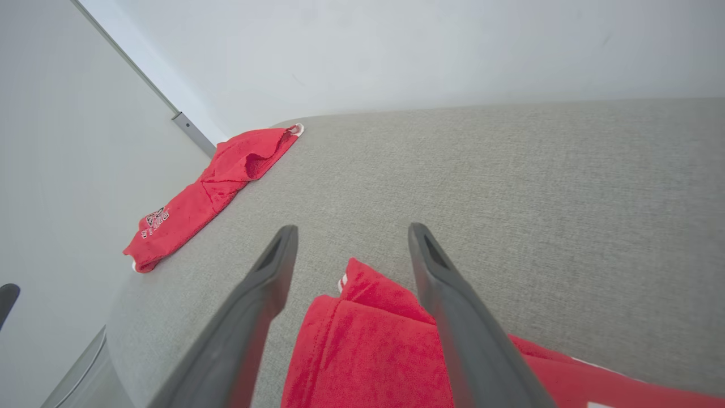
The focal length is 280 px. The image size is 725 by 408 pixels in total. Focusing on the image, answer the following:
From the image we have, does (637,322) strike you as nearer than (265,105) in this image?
Yes

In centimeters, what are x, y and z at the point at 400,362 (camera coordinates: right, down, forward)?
(2.0, 7.4, 14.6)

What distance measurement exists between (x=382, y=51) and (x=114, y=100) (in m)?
0.877

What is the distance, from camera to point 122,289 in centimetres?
44.0

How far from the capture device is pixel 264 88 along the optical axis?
744 millimetres

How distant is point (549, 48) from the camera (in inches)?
14.70

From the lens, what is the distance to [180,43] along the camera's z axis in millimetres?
771

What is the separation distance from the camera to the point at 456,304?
2.94 inches

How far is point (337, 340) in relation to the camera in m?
0.164

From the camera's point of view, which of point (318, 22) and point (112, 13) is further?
point (112, 13)

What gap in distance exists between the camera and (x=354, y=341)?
0.528 ft

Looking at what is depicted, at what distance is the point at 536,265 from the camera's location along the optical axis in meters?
0.184

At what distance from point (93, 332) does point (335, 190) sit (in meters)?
1.056

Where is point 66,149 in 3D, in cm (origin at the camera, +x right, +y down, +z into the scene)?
(-85.4, -21.4, 75.2)

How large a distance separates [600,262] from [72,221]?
1.183 metres

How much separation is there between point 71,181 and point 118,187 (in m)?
0.115

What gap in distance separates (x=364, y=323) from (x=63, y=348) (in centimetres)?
114.6

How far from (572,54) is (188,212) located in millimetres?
602

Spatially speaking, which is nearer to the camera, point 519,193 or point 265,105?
point 519,193

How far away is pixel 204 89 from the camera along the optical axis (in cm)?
89.4

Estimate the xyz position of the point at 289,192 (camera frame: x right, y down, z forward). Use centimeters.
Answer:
(-9.6, -4.1, 36.1)

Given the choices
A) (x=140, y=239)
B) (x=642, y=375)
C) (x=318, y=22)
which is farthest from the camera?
(x=318, y=22)

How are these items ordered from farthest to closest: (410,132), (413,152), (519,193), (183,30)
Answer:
(183,30)
(410,132)
(413,152)
(519,193)
